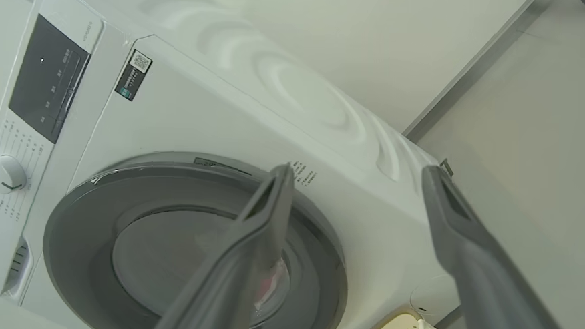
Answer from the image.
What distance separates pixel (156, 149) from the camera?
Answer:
It's 48.7 centimeters away.
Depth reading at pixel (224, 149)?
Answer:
I'd estimate 47.3 centimeters.
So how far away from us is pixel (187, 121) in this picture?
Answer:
I'd estimate 46.6 centimeters.
